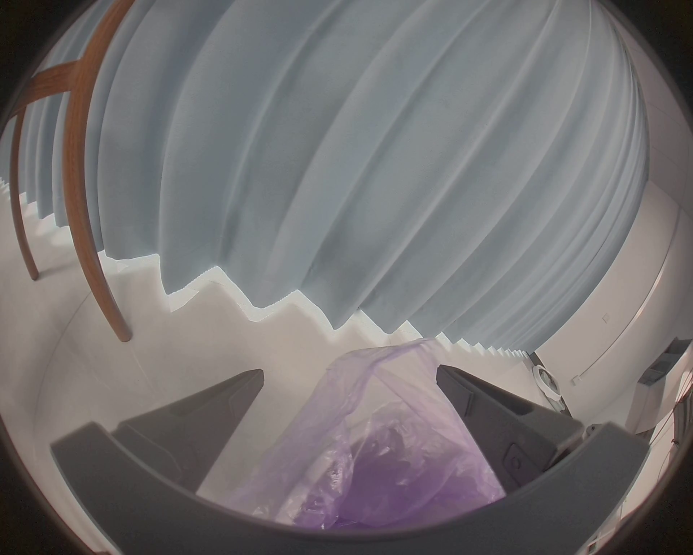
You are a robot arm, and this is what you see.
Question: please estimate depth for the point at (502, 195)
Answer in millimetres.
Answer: 309 mm

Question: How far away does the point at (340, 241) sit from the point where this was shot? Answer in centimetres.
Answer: 40.6 cm

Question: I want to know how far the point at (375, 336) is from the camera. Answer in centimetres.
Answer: 55.9 cm

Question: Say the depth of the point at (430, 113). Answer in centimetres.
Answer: 24.5 cm

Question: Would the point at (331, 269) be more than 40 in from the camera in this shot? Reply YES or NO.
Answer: NO

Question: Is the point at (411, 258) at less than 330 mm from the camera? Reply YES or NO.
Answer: NO

